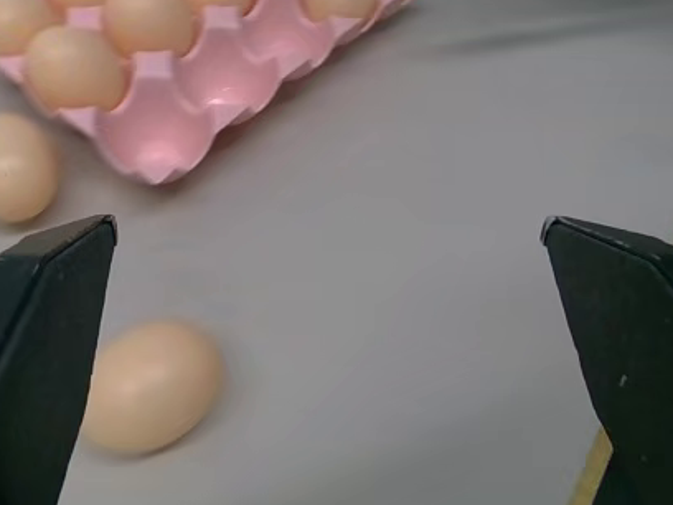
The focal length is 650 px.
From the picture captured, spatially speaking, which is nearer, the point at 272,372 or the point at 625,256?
the point at 625,256

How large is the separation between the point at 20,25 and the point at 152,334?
15.5 centimetres

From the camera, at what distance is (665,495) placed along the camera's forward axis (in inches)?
3.10

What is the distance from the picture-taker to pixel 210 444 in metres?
0.213

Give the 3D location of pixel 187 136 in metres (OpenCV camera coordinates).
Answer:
(-0.065, -0.050, 0.275)

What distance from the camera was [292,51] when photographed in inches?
12.56

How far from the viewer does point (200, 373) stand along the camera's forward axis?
0.204m

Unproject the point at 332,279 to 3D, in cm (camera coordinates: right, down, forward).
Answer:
(-0.2, 1.1, 26.1)

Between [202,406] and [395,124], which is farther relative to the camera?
[395,124]

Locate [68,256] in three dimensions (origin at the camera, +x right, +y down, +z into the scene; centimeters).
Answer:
(-3.3, 0.1, 7.8)

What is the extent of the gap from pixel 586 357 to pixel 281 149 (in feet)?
0.731

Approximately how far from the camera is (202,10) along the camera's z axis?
0.301 meters

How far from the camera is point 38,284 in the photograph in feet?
0.227

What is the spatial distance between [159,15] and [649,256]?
24.9 centimetres

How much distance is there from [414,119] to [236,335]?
155 mm

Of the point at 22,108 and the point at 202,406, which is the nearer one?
the point at 202,406

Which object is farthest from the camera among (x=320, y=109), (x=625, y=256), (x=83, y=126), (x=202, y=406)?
(x=320, y=109)

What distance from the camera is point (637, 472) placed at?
84 mm

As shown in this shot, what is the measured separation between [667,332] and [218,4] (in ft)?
0.903

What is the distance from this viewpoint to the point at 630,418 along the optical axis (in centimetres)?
8.6

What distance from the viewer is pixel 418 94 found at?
34.4cm

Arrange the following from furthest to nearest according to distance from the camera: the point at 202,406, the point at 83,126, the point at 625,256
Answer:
the point at 83,126 → the point at 202,406 → the point at 625,256

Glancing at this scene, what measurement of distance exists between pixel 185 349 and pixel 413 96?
0.199 meters
